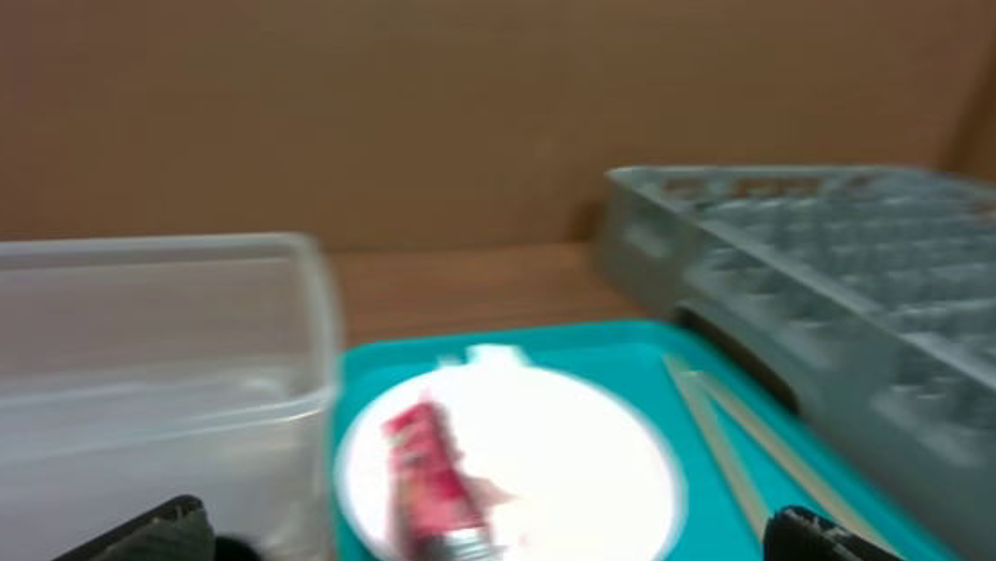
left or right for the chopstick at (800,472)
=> right
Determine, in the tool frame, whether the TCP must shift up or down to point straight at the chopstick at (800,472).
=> down
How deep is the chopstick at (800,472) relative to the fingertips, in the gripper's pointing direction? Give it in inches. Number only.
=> 8.5
